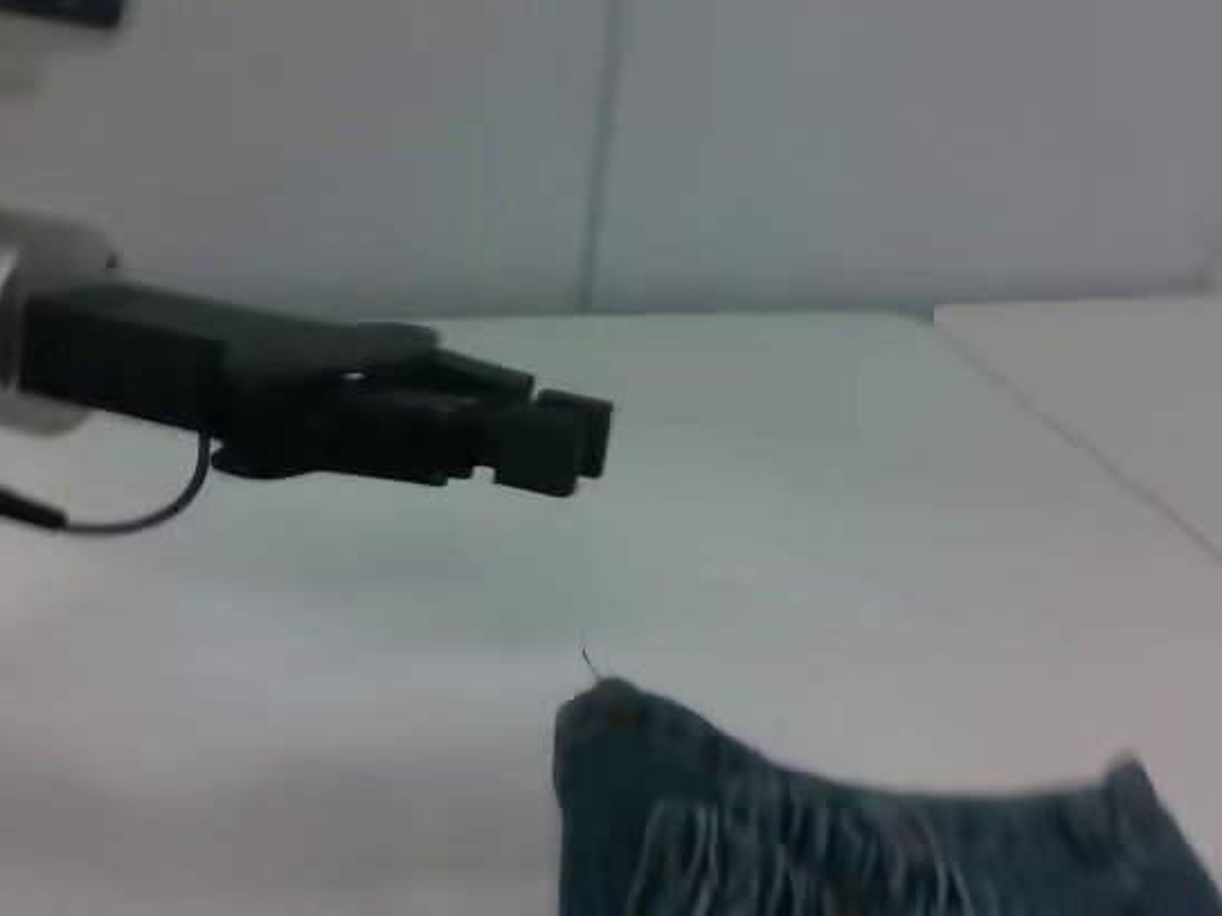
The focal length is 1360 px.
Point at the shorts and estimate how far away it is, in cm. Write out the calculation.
Location: (863, 836)
Edge pixels: (556, 796), (1157, 796)
Size in the image = 1157 - 556 = 601 px
Physical size ≈ 16.8 cm
Depth = focal length * physical size / size in the image = 1360 * 16.8 / 601 = 38.0 cm
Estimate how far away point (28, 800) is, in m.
0.389
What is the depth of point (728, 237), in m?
0.769
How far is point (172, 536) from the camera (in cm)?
52.4
